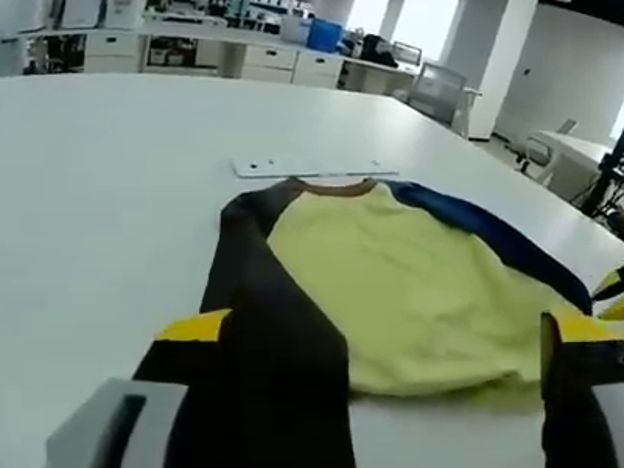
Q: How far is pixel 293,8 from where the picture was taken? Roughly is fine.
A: 461 cm.
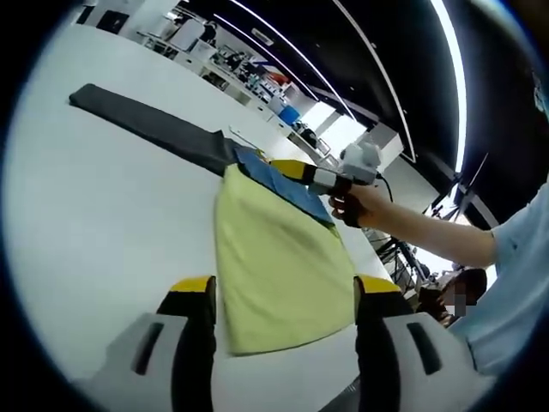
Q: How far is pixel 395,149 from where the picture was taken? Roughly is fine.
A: 383 cm.
